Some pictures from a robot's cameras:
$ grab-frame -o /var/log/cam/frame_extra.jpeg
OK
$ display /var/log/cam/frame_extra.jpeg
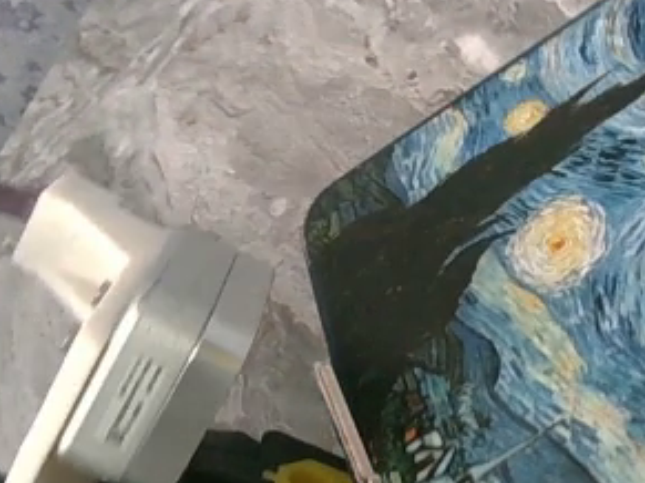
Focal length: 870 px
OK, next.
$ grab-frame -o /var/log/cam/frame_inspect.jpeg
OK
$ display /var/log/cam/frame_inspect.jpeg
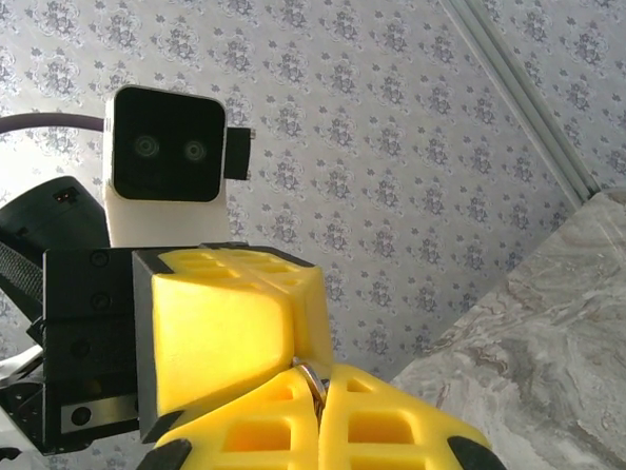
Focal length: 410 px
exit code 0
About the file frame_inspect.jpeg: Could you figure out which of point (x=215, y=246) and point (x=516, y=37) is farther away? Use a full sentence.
From the camera's viewpoint, the farther of point (x=215, y=246) and point (x=516, y=37) is point (x=516, y=37).
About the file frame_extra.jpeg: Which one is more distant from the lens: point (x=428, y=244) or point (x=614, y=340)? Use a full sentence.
Between point (x=428, y=244) and point (x=614, y=340), the object deeper in the scene is point (x=428, y=244).
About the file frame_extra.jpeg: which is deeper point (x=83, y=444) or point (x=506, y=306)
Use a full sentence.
Seen from the camera, of point (x=83, y=444) and point (x=506, y=306) the further one is point (x=506, y=306).
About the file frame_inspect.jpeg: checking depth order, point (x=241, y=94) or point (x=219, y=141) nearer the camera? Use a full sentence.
Comparing how far point (x=241, y=94) and point (x=219, y=141) are from the camera, the nearer is point (x=219, y=141).
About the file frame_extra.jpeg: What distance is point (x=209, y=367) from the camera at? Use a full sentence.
The z-distance from the camera to point (x=209, y=367) is 16.3cm.
